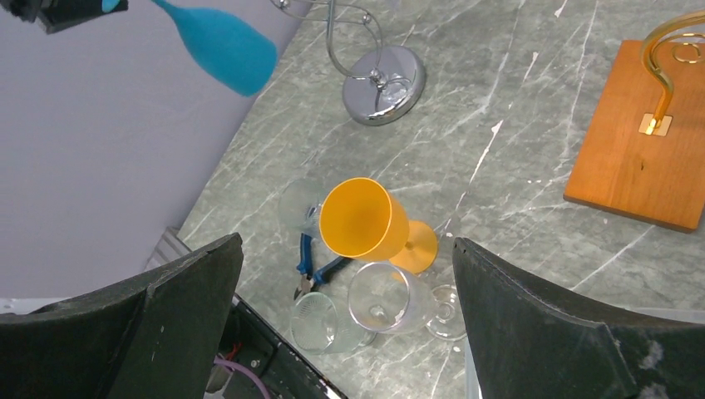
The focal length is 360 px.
Would you say the blue bowl at (224, 50) is less than 8 inches from the gripper's fingertips? nope
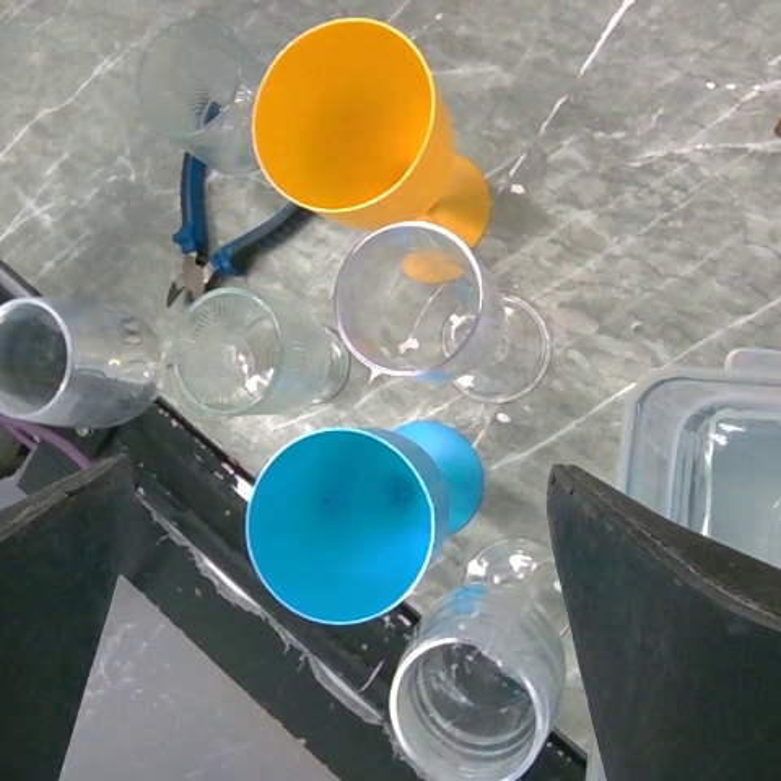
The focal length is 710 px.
Would you say the blue cup at (313, 545) is less than 3 inches from the gripper's fingertips? nope
